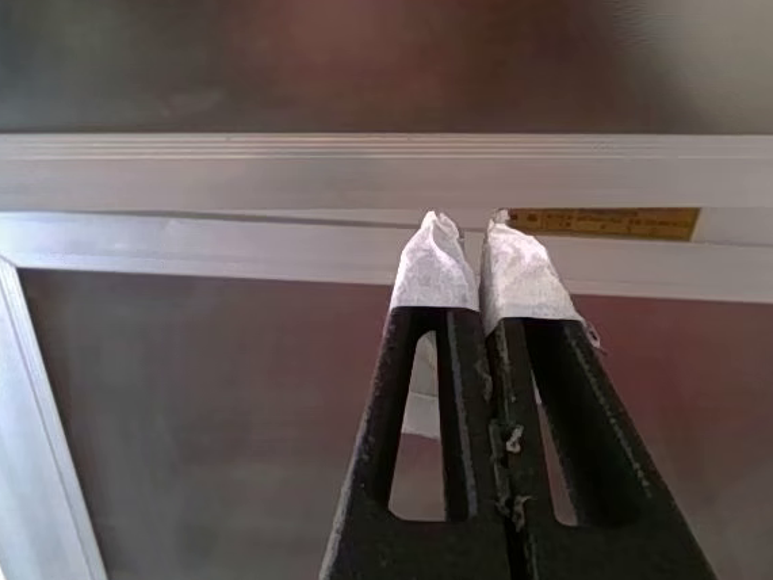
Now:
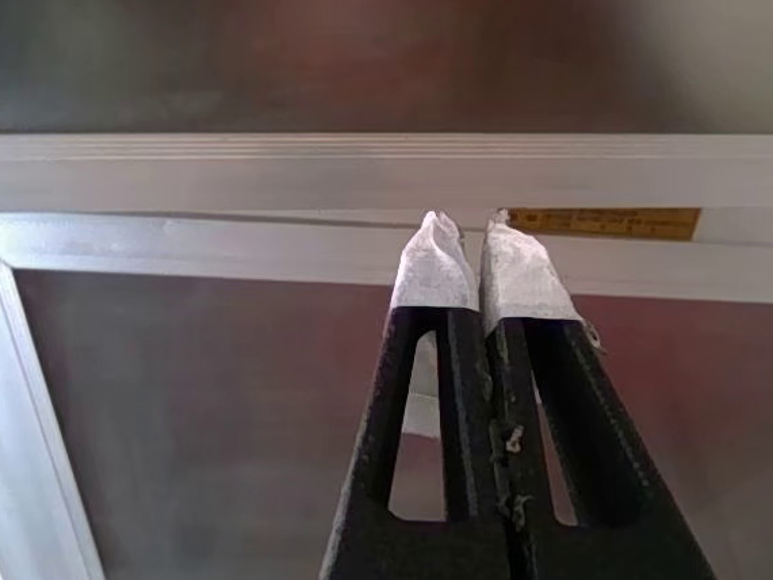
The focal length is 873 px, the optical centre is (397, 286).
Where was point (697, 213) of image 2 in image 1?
[697, 213]
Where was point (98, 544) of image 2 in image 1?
[100, 543]
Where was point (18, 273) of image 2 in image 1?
[22, 272]
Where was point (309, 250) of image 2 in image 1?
[311, 249]
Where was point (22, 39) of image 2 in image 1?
[27, 41]
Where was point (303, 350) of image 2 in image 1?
[305, 349]
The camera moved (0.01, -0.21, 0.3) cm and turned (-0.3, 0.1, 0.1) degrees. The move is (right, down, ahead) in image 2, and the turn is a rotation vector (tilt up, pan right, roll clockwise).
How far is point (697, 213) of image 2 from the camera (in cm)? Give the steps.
In image 1: (697, 213)
Lens distortion: small
With the camera's turn undone = (697, 213) rotated by (0.3, -0.1, -0.1) degrees = (695, 208)
Shift in y = 208 - 213 = -5 px, too small to triangulate
Depth: about 38.7 cm
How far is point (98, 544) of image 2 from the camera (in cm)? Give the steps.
In image 1: (100, 543)
Lens distortion: small
With the camera's turn undone = (100, 543) rotated by (0.3, -0.1, -0.1) degrees = (99, 539)
Shift in y = 539 - 544 = -5 px, too small to triangulate
Depth: about 56.8 cm
